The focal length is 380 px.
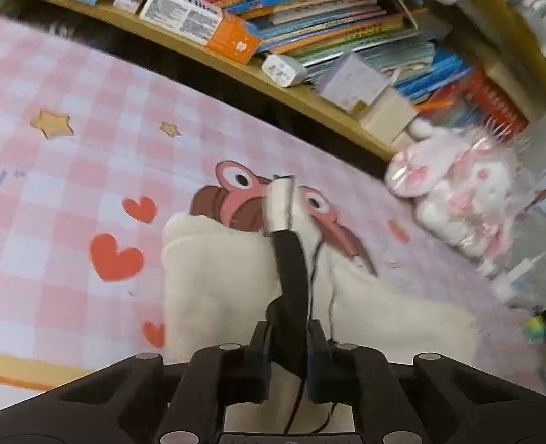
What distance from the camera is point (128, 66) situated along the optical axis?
0.353 meters

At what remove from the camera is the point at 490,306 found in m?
0.484

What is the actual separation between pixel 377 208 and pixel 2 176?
15.90 inches

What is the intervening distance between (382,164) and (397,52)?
0.587ft

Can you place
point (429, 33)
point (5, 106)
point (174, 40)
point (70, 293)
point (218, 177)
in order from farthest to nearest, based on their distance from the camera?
point (429, 33)
point (174, 40)
point (218, 177)
point (5, 106)
point (70, 293)

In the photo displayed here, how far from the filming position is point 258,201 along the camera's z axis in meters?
0.322

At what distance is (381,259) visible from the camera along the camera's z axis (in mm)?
377

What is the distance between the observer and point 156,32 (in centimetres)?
35.9

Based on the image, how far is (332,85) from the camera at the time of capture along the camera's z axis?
48.7 centimetres

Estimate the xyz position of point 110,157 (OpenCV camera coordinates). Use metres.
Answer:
(-0.117, -0.047, 0.250)

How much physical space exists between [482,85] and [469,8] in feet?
0.450

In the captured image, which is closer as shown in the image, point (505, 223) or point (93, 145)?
point (93, 145)

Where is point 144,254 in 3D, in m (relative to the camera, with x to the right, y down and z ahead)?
(-0.076, 0.019, 0.214)

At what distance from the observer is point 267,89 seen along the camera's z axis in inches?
17.18

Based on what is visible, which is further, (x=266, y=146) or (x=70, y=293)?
(x=266, y=146)

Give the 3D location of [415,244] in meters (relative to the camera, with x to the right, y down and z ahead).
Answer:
(0.183, 0.029, 0.460)

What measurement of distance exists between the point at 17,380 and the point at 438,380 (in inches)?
6.23

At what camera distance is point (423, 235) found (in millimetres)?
496

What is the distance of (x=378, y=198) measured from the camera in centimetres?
48.5

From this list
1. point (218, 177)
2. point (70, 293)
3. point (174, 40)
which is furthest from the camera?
point (174, 40)

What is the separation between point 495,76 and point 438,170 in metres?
0.228

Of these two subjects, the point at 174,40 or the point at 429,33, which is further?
the point at 429,33

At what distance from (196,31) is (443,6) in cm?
40.1
